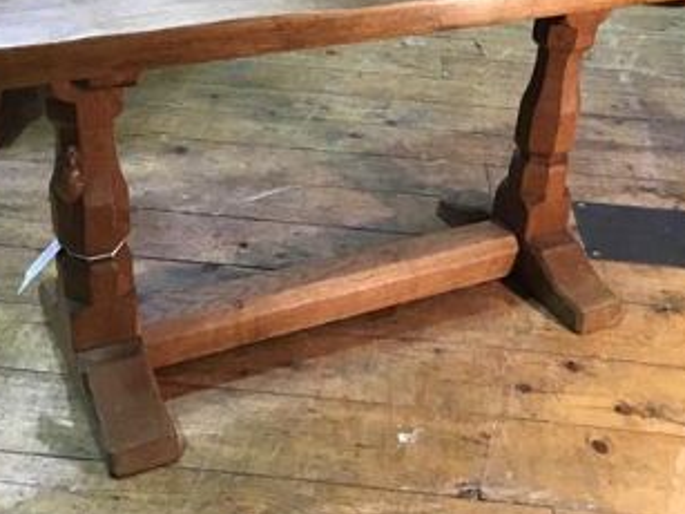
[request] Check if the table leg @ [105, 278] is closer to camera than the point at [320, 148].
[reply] Yes
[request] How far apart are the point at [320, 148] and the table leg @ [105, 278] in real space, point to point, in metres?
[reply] 0.661 m
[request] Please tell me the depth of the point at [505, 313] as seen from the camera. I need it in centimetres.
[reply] 203.2 cm
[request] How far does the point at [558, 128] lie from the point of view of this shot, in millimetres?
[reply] 1993 mm
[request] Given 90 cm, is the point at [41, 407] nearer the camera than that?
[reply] No
